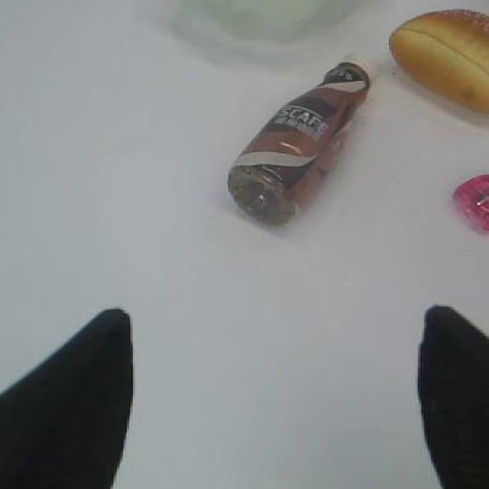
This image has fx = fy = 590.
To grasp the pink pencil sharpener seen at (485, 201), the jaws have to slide right.
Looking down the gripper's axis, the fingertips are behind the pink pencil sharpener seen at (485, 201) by 287mm.
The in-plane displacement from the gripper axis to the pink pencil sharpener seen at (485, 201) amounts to 150mm right and 81mm down.
